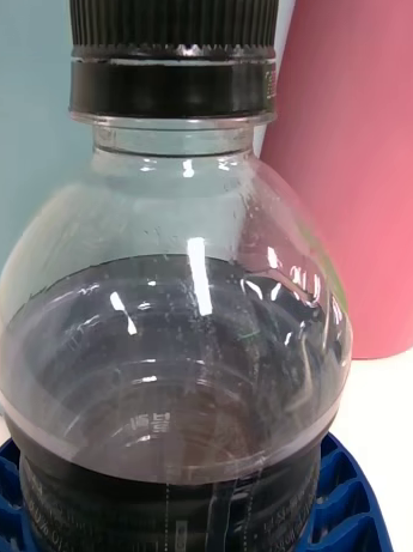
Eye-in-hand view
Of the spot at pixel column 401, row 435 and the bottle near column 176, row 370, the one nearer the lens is the bottle near column 176, row 370.
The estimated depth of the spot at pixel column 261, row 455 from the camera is 8.2 cm.
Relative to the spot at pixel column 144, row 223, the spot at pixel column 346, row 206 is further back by 15.2 cm.
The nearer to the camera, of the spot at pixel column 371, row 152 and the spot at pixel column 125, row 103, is the spot at pixel column 125, row 103.
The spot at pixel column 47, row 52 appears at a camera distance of 12.0 cm.
